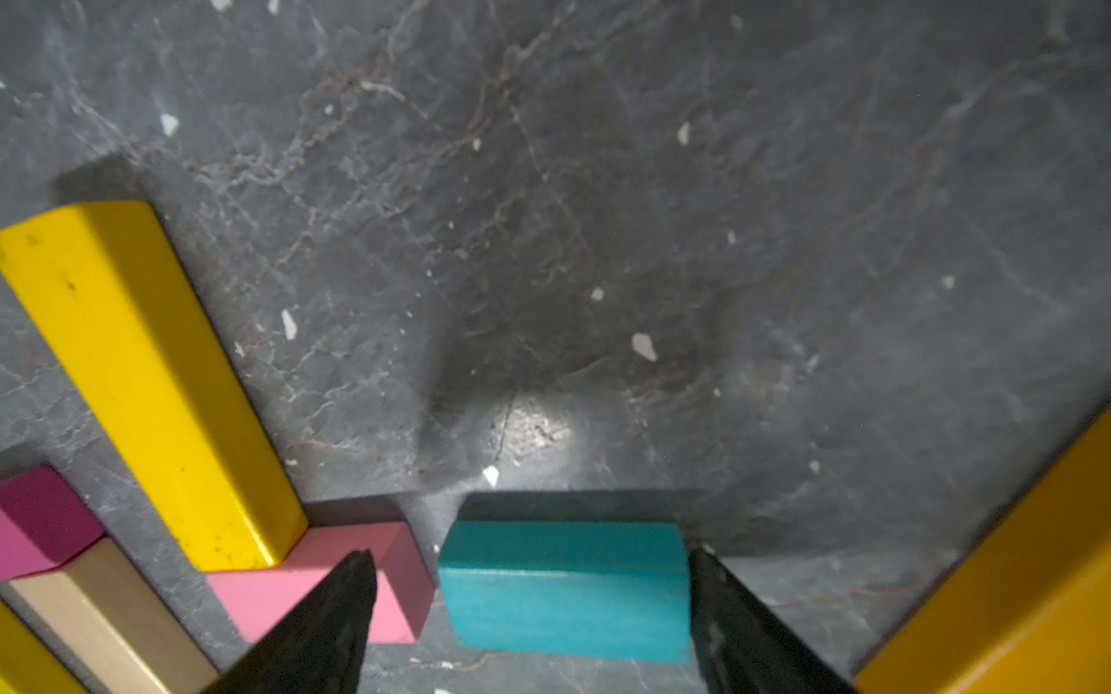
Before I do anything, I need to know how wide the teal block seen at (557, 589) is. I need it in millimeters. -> 33 millimeters.
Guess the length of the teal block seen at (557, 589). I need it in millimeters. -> 61 millimeters.
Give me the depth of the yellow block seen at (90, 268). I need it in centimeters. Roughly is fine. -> 8 centimeters.
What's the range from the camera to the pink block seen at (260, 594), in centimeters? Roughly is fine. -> 11 centimeters.
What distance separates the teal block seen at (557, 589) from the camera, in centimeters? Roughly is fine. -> 9 centimeters.
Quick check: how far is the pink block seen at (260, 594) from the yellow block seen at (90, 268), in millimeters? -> 89 millimeters.
